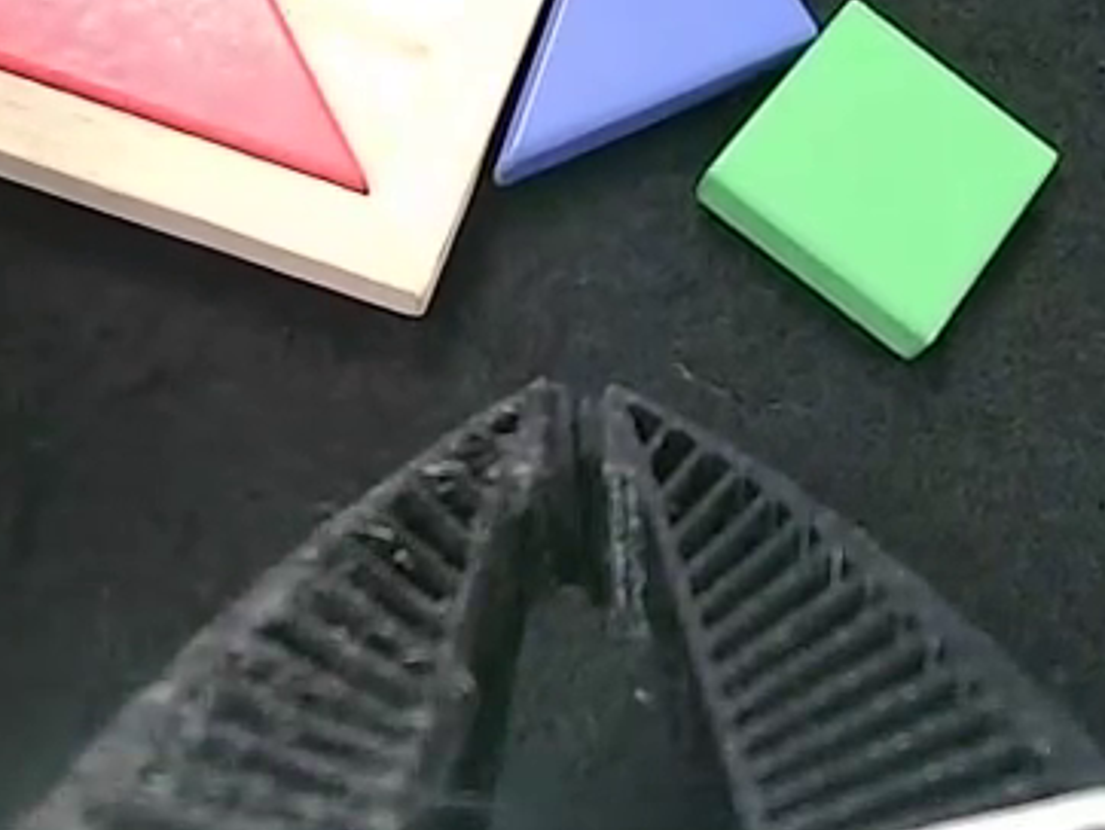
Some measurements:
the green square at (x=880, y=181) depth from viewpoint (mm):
177
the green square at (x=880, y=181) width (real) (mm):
35
